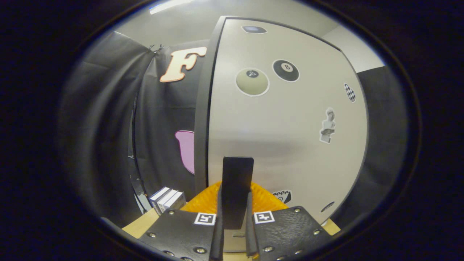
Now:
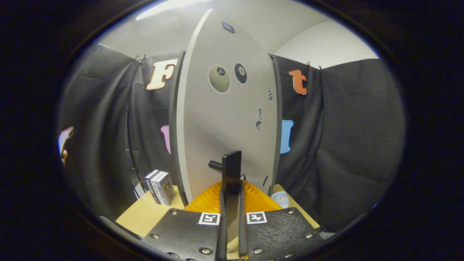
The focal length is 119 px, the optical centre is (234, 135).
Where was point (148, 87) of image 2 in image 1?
[161, 80]
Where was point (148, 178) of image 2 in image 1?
[154, 200]
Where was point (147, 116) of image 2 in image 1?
[159, 115]
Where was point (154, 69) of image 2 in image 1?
[171, 58]
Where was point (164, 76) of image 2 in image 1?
[184, 66]
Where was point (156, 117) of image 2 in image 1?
[170, 118]
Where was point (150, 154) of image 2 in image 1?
[160, 164]
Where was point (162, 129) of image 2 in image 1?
[177, 134]
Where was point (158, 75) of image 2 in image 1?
[176, 65]
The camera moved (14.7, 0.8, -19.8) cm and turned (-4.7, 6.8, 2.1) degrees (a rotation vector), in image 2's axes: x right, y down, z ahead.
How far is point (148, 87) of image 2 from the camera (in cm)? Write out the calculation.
Match in image 1: (161, 80)
Lens distortion: too large to triangulate
Depth by eye ≈ 68.1 cm
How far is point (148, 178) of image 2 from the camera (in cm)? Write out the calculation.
Match in image 1: (154, 200)
Lens distortion: too large to triangulate
Depth by eye ≈ 49.9 cm
